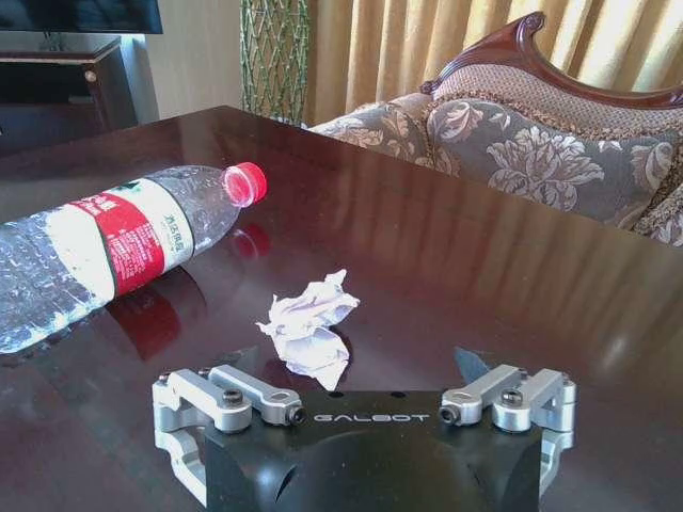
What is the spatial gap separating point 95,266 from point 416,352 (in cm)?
18.5

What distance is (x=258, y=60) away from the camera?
6.069 ft

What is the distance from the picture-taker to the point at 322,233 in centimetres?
34.0

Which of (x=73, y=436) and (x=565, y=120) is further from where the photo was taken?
(x=565, y=120)

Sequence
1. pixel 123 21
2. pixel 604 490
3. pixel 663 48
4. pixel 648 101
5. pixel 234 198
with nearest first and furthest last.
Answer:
pixel 604 490, pixel 234 198, pixel 648 101, pixel 663 48, pixel 123 21

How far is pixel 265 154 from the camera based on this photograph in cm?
47.2

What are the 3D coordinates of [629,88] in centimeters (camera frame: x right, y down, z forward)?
(117.0, -68.7, 165.9)

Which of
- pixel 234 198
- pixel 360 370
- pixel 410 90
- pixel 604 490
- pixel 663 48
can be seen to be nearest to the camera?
pixel 604 490

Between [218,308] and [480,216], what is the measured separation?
241 mm

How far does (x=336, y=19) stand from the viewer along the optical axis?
89.83 inches

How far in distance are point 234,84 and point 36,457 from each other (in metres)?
2.824

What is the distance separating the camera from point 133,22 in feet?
6.174

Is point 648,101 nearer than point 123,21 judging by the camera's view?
Yes

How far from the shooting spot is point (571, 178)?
1.165m

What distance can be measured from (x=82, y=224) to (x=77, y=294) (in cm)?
3.9

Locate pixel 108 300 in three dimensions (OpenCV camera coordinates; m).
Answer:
(-0.134, 0.024, 0.243)

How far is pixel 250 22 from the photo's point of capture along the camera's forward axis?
1.739 m

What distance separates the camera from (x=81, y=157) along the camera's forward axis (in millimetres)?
446

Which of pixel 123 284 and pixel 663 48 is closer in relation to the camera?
pixel 123 284

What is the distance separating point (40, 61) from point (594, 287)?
87.25 inches

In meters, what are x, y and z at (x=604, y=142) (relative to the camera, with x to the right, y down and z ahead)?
(0.738, -0.323, 1.143)

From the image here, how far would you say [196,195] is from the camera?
274 mm

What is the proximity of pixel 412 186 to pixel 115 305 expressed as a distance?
0.935ft
